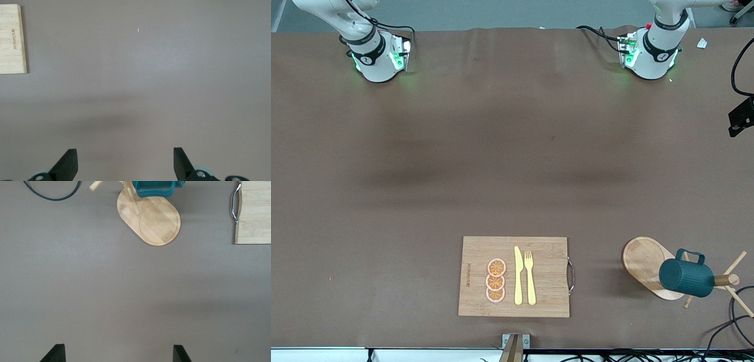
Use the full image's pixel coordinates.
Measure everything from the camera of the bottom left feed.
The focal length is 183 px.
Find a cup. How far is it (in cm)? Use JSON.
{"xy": [159, 181], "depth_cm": 34.8}
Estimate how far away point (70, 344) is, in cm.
65.2
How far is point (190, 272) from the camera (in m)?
0.596
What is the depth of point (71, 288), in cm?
62.3
